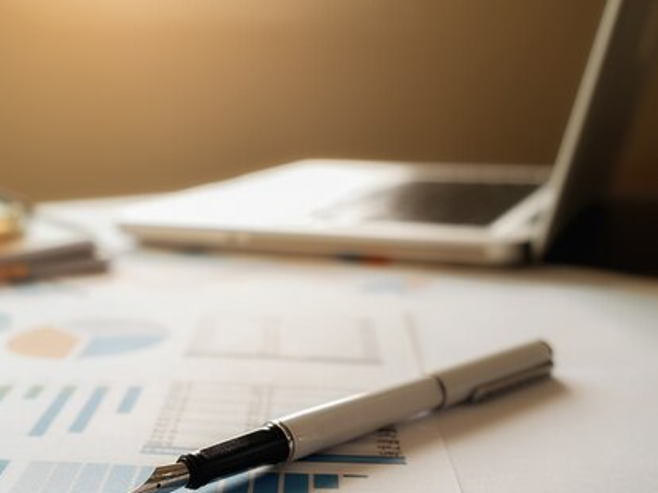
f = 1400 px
**Question:** In the real world, how wide is the pen cap, in centimetres? Tell me briefly.
**Answer:** The width of the pen cap is 1.3 centimetres.

**Question:** Which one is less deep in the scene, the pen cap or the laptop keyboard? Answer in a sentence.
**Answer:** Of the pen cap and the laptop keyboard, the camera is closer to the pen cap.

**Question:** How far is the fountain pen from me, looking through this camera, in centimetres? Answer in a sentence.
**Answer:** In camera coordinates, the fountain pen has a depth of 45.8 centimetres.

**Question:** i need the depth for the pen clip
Give it in centimetres. Tell me briefly.
**Answer:** The pen clip sits 50.6 centimetres from the camera.

